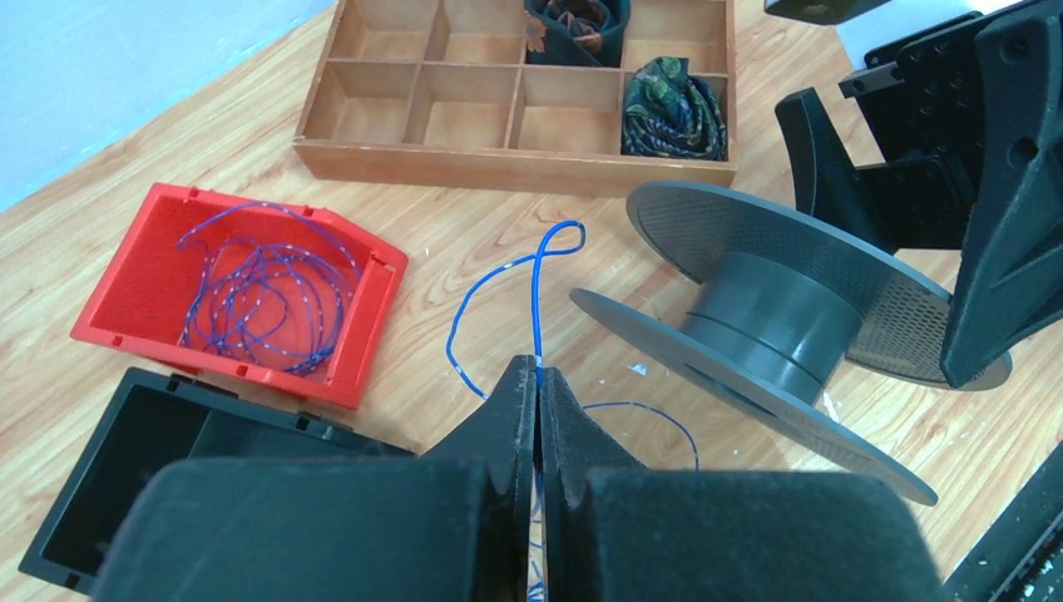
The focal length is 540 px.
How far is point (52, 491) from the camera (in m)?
0.388
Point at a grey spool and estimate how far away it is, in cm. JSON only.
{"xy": [810, 301], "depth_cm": 23.0}
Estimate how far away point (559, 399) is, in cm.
11.3
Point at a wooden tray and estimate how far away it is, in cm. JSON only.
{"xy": [433, 113], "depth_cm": 48.6}
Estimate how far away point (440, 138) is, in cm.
47.6
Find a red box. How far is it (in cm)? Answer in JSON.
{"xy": [130, 320], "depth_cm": 37.5}
